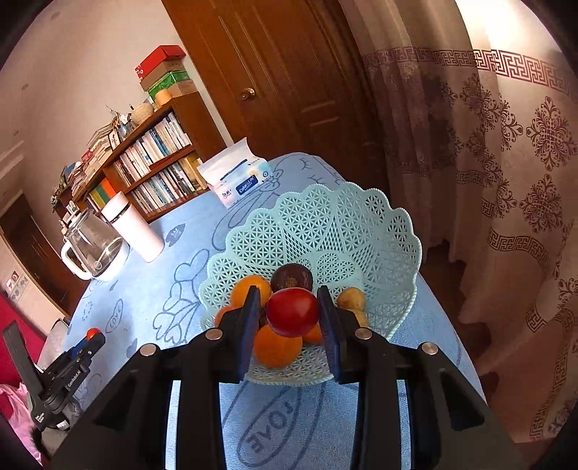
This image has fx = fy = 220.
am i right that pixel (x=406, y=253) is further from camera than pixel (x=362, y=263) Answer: No.
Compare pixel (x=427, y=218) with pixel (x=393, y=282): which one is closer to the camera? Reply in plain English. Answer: Should be pixel (x=393, y=282).
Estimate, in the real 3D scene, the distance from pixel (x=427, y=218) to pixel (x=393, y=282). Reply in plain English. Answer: I'd say 29.0 inches.
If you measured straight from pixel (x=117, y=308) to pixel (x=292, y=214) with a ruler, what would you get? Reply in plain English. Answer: approx 15.8 inches
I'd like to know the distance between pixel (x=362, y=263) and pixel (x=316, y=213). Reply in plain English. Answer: It comes to 3.3 inches.
